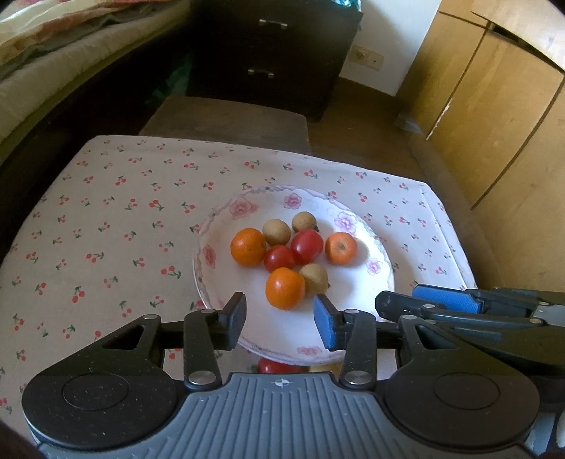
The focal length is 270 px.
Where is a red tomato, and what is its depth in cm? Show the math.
Position in the image: (307, 244)
Edge pixels: (294, 259), (317, 232)
Apparent span = √((317 - 294)² + (259 - 232)²) = 35 px
Physical span ≈ 3.3 cm
Depth = focal length × physical span / apparent span = 270 × 3.3 / 35 = 25.5 cm
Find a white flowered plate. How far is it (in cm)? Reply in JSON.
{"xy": [287, 337], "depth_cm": 20.7}
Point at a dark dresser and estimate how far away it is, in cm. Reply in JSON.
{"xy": [271, 53], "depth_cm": 74.5}
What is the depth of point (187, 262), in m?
0.235
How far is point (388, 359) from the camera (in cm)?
22.1
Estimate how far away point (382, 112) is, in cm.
125.8
